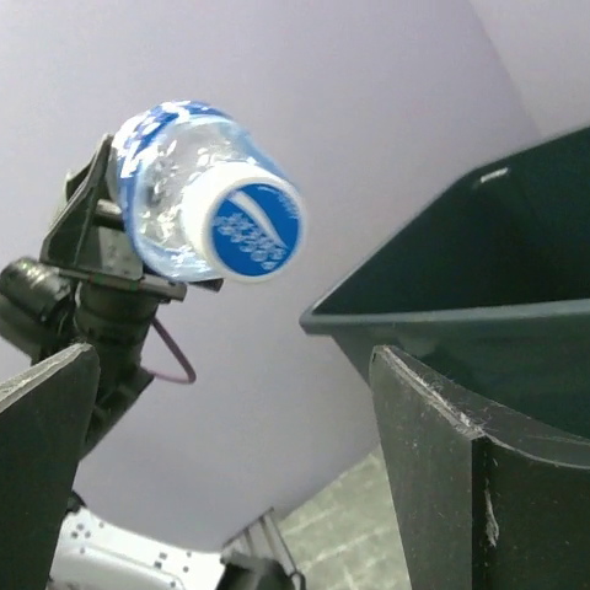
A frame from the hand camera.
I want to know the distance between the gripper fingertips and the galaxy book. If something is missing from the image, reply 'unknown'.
unknown
Where in the image can you see a bottle cap? If something is missing from the image, reply 'unknown'.
column 252, row 228
